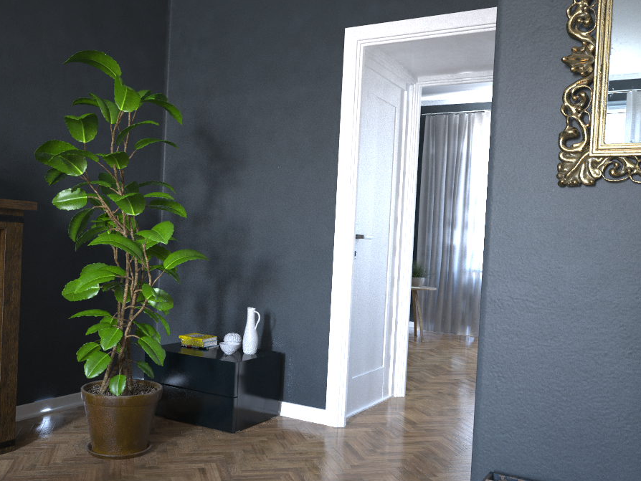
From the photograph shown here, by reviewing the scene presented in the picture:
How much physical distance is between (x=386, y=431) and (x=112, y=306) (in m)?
1.86

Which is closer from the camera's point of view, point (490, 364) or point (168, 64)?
point (490, 364)

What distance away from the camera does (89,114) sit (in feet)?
9.92

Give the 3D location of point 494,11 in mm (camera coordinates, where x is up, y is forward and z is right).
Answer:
(1155, 3254, 875)

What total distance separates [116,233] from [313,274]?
114 cm

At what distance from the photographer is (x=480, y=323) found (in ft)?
7.00

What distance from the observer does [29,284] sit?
3458 mm

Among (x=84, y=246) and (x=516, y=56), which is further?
(x=84, y=246)

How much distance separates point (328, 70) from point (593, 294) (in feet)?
7.43

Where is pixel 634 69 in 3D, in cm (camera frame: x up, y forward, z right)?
(51, 192, 93)

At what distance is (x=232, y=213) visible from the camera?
4048 millimetres

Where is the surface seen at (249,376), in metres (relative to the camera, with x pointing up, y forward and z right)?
(-0.75, 3.48, -0.39)

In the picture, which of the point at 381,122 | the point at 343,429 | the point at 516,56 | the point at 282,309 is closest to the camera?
the point at 516,56

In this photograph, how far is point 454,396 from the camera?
14.9ft

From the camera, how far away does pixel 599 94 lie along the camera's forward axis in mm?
1954

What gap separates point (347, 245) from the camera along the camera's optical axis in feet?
11.9

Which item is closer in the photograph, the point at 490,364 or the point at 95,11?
the point at 490,364

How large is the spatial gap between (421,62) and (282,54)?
0.90 m

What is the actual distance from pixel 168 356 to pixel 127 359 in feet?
1.82

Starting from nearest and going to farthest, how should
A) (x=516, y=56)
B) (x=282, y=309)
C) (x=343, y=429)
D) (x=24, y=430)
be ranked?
1. (x=516, y=56)
2. (x=24, y=430)
3. (x=343, y=429)
4. (x=282, y=309)

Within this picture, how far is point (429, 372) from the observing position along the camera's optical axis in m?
5.40

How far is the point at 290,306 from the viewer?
3821 millimetres

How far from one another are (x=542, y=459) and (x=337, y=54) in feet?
8.31
